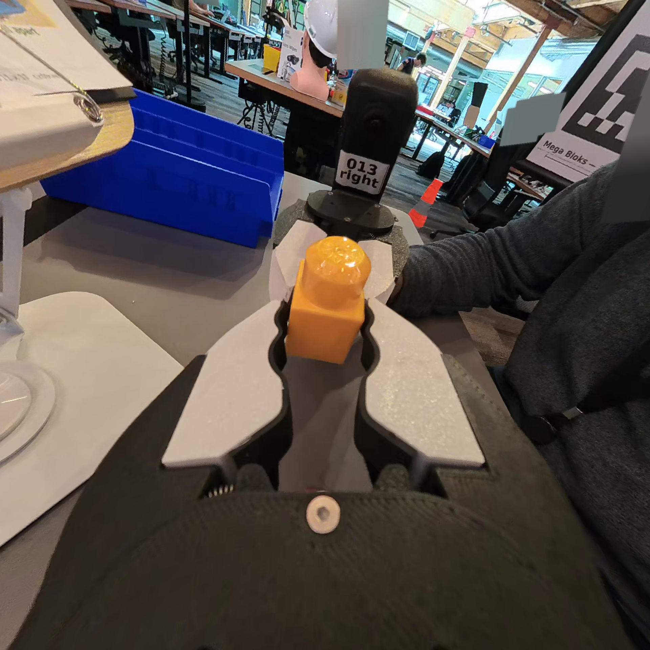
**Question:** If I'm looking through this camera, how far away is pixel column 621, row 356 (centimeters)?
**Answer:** Depth: 27.8 cm.

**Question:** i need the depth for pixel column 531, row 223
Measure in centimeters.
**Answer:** The camera is 38.4 cm from pixel column 531, row 223.

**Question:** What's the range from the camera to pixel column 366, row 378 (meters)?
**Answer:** Around 0.082 m.

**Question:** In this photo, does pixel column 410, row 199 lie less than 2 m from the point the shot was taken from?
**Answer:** no

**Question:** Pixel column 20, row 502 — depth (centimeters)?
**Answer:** The depth is 15.8 cm.

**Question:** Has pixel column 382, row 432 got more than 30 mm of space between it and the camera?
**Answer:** yes

